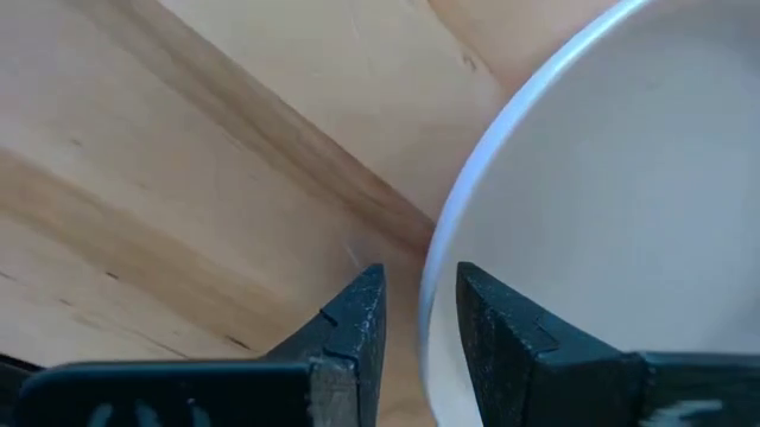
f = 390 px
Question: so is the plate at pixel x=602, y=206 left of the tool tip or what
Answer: no

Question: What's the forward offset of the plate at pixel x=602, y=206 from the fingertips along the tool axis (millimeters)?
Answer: The plate at pixel x=602, y=206: 21 mm.

